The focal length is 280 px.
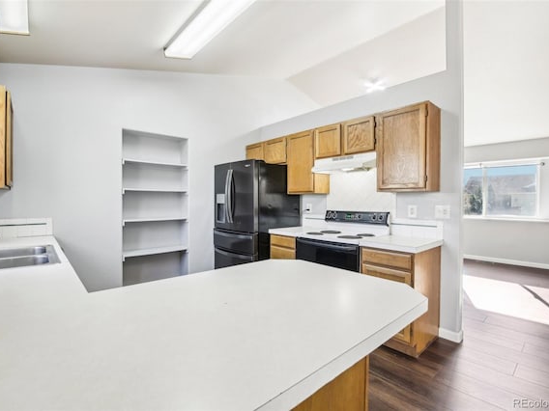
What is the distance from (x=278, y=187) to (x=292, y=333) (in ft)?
9.80

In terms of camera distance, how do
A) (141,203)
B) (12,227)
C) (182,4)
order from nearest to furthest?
(182,4), (12,227), (141,203)

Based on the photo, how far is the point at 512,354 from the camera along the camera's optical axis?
7.80ft

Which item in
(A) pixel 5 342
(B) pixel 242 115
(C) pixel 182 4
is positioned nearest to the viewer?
(A) pixel 5 342

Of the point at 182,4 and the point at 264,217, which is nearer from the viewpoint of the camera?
the point at 182,4

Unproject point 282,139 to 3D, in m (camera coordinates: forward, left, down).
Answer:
(3.74, -0.10, -0.88)

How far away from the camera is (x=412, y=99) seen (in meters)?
2.78

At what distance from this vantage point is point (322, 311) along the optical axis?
0.89 metres

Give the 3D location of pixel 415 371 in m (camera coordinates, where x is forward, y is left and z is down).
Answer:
(2.13, -1.05, 1.24)

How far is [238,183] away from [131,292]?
8.42ft

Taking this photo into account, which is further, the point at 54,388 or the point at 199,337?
the point at 199,337

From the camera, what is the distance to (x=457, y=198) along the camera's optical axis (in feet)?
8.31

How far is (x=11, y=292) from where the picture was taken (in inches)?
42.2

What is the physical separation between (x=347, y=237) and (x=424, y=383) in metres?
1.24

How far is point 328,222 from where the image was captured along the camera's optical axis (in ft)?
11.4

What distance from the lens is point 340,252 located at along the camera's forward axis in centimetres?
264

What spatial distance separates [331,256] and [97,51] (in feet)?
9.68

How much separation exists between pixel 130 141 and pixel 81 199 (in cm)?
95

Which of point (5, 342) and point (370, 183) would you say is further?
point (370, 183)

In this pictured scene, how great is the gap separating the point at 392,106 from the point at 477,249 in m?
4.85

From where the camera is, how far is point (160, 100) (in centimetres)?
347

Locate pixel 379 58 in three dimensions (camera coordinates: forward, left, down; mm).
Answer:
(3708, -1364, -1925)

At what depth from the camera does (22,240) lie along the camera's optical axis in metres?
2.34
